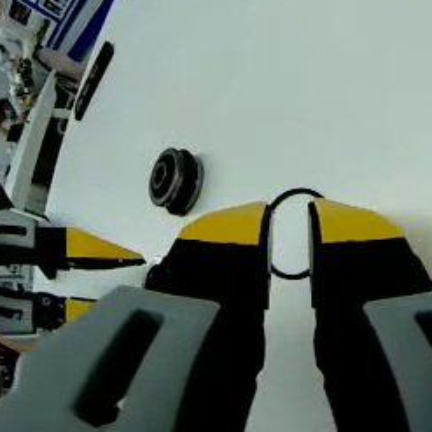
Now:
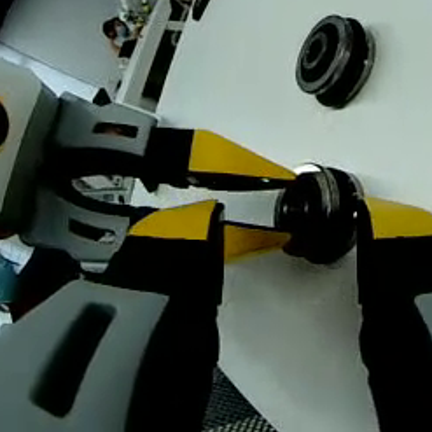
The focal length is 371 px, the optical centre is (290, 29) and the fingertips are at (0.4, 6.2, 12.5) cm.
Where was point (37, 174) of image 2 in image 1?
out of view
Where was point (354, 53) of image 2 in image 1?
[186, 177]
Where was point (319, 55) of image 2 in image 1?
[162, 178]
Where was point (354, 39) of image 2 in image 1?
[185, 167]
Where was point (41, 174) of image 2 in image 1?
out of view
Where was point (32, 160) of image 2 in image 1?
out of view
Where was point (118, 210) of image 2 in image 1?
[20, 295]
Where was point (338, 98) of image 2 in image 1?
[178, 209]
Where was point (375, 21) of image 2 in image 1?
[203, 151]
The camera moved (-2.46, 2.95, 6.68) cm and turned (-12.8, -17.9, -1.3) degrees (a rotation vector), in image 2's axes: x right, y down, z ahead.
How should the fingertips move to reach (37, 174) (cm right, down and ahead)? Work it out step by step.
In image 1: out of view, so can't triangulate
Depth ~ 13.8 cm
Right of the camera ~ -12.2 cm
Down from the camera ~ 7.0 cm
Offset = (right, down, depth) - fingertips = (-12.2, 7.0, 13.8) - (0.4, 6.2, 12.5) = (-12.6, 0.8, 1.3) cm
Would closing now pinch that exact spot? no
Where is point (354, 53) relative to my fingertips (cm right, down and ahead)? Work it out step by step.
In image 1: (186, 177)
Lens distortion: too large to triangulate
Depth ~ 16.6 cm
Right of the camera = (x - centre x) * depth / focal length = (354 - 290) * 16.6 / 371 = 2.9 cm
Down from the camera = (y - centre y) * depth / focal length = (53 - 29) * 16.6 / 371 = 1.1 cm
Offset = (right, down, depth) - fingertips = (2.9, 1.1, 16.6) - (0.4, 6.2, 12.5) = (2.5, -5.1, 4.1) cm
Would closing now pinch that exact spot? no
